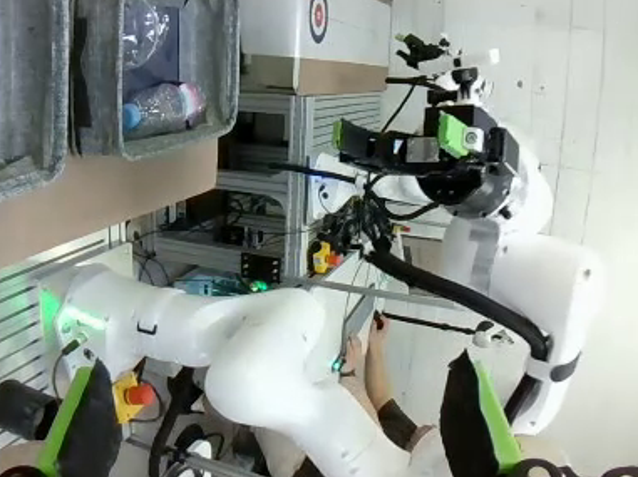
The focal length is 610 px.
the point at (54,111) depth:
1.9ft
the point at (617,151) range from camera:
10.1ft
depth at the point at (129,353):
2.9ft
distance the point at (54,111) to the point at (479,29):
10.0ft
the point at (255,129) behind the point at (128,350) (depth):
4.7ft
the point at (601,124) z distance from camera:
10.1ft
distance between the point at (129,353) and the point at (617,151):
9.8ft
